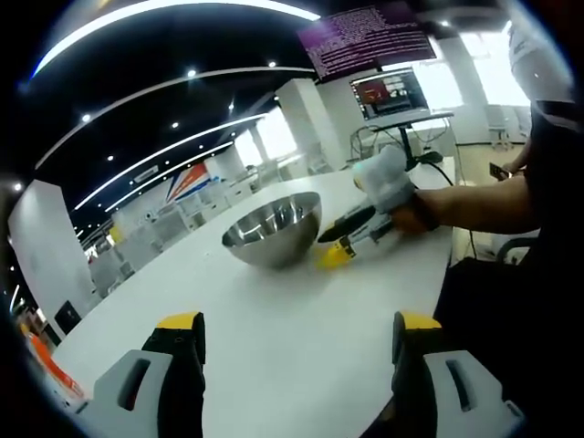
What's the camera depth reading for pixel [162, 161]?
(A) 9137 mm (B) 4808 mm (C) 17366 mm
(B) 4808 mm
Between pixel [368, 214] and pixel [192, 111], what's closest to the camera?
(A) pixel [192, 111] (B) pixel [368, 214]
(B) pixel [368, 214]
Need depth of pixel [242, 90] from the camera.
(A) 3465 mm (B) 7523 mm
(A) 3465 mm
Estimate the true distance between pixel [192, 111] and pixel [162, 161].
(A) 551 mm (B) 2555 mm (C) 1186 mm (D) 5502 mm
(B) 2555 mm
